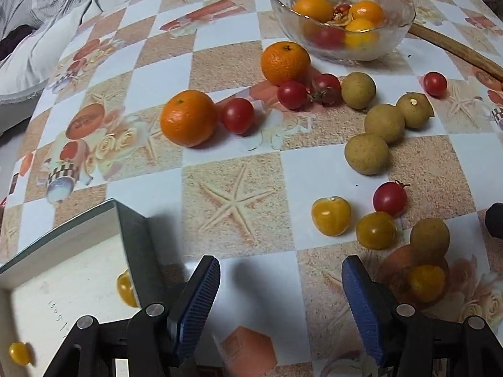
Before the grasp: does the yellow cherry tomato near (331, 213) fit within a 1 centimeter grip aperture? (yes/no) No.
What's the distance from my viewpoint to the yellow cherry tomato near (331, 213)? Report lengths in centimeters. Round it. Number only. 13
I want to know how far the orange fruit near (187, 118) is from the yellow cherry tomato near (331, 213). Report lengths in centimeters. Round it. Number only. 10
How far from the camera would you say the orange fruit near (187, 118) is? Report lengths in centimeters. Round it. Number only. 14
